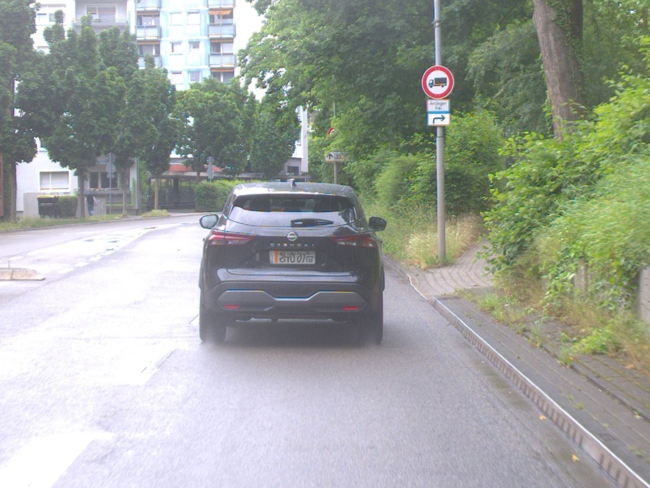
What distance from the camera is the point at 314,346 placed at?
638 inches

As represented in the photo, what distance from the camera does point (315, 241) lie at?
16.1 meters

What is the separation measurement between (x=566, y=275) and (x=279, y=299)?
349 cm

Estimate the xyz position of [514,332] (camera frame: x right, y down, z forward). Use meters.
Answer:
(1.83, 0.84, 16.62)

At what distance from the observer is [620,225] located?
14285mm

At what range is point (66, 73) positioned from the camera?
7629cm

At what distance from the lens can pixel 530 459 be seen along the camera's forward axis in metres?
9.92

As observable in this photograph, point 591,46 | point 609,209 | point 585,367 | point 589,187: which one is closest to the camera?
point 585,367

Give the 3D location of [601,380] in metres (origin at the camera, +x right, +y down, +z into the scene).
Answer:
(2.02, 0.99, 12.63)

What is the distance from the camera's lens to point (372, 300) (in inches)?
634

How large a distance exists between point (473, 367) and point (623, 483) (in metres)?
6.07

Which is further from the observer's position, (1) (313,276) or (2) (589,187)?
(2) (589,187)

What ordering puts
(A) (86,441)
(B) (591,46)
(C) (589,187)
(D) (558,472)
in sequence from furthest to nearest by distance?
(B) (591,46) > (C) (589,187) > (A) (86,441) > (D) (558,472)

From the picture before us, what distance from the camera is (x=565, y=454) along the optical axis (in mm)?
10044

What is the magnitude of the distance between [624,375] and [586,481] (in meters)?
3.43

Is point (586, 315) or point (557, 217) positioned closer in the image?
point (586, 315)

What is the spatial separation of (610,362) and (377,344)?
141 inches

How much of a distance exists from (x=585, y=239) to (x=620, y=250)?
2.74 m

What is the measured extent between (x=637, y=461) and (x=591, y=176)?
32.0 ft

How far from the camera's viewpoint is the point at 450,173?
36.3 meters

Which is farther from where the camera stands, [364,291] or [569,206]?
[569,206]

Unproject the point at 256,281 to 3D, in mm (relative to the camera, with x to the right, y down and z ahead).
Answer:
(-633, 343, 16038)

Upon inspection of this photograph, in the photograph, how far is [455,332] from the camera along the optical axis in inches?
721
